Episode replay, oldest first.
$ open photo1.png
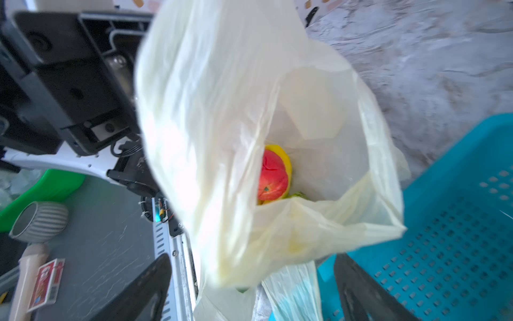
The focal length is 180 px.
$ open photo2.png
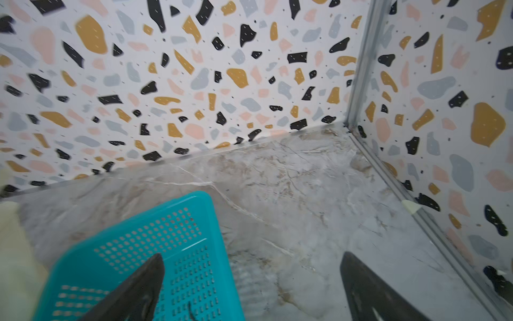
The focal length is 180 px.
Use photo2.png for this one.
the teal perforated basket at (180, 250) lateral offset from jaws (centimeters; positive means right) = -14.5
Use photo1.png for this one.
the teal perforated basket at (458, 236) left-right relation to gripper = right
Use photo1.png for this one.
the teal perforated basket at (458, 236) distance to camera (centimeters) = 23.6
